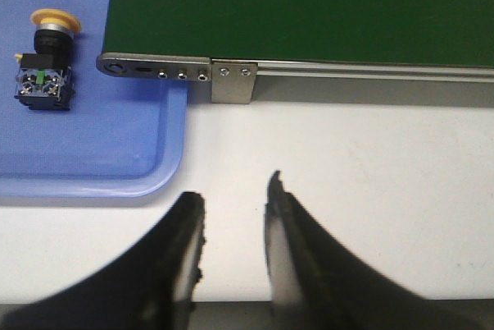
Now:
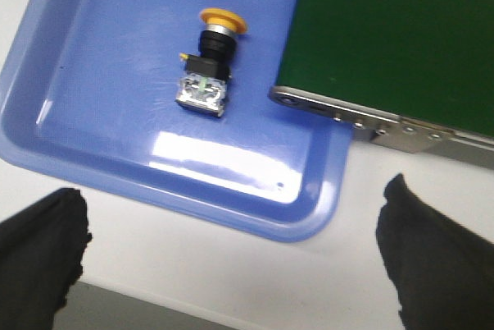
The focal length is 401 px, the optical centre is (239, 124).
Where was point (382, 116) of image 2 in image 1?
[196, 60]
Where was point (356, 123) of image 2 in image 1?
[179, 74]
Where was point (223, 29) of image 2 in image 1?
[55, 27]
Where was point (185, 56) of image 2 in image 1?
[20, 55]
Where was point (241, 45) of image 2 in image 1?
[80, 43]
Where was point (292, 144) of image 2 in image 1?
[142, 119]
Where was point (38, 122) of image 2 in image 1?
out of view
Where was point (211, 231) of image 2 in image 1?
[74, 214]
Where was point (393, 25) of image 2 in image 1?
out of view
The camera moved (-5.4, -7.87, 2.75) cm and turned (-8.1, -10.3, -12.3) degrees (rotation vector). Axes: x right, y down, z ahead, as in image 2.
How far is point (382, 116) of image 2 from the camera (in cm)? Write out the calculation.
In image 1: (196, 60)
Lens distortion: small
Corrected for the turn = (196, 60) rotated by (8.1, 10.3, 12.3) degrees = (289, 0)
Shift in y = 0 - 116 = -116 px
Pixels from centre = 0 - 124 = -124 px
Depth = (focal length * move down - pixels from centre * move ahead) / shift = (401 * (-7.87) - (-124) * 2.75) / (-116) = (-3155.87 - (-341)) / (-116) = -2814.87 / (-116) = 24.3 cm
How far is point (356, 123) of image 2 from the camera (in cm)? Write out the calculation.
In image 1: (179, 74)
Lens distortion: small
Corrected for the turn = (179, 74) rotated by (8.1, 10.3, 12.3) degrees = (269, 12)
Shift in y = 12 - 123 = -111 px
Pixels from centre = 12 - 124 = -112 px
Depth = (focal length * move down - pixels from centre * move ahead) / shift = (401 * (-7.87) - (-112) * 2.75) / (-111) = (-3155.87 - (-308)) / (-111) = -2847.87 / (-111) = 25.7 cm
